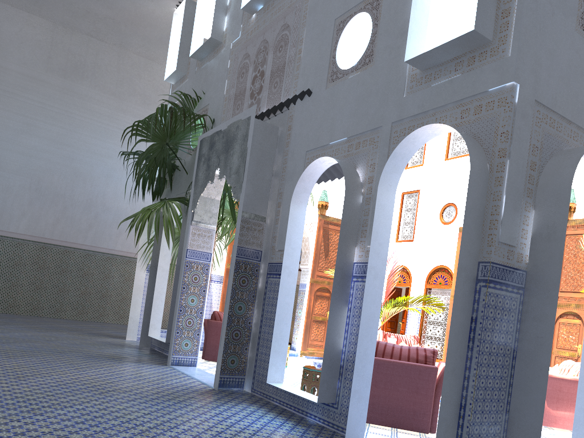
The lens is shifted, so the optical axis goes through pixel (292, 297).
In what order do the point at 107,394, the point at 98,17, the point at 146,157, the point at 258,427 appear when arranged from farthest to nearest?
the point at 98,17 > the point at 146,157 > the point at 107,394 > the point at 258,427

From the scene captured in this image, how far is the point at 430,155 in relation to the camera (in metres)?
9.10

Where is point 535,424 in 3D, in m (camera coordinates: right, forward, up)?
(1.20, 2.46, -0.62)

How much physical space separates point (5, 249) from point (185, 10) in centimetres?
502

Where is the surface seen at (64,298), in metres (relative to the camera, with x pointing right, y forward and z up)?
(-4.17, 9.17, -0.01)

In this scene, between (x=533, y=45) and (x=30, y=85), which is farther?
(x=30, y=85)

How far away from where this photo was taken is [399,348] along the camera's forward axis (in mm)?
3975

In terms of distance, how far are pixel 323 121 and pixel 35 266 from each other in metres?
7.04

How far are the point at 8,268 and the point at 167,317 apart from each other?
9.80ft

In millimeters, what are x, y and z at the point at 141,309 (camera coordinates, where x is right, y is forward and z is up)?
(-2158, 7173, -165)

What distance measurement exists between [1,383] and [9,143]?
22.3 feet

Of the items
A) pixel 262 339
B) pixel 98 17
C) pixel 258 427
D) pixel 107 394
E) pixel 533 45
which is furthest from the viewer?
pixel 98 17

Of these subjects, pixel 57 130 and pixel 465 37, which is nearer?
pixel 465 37

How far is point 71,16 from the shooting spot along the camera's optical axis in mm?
8516

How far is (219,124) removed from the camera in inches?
217

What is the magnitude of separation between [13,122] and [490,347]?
354 inches

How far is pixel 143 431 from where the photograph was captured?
2651 millimetres

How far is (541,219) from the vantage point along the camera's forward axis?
8.41 feet

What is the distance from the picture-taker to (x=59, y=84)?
29.3 feet

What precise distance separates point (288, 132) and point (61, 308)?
6652mm

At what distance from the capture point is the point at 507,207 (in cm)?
247

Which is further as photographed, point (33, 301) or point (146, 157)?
point (33, 301)

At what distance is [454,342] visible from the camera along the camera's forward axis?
7.96 ft
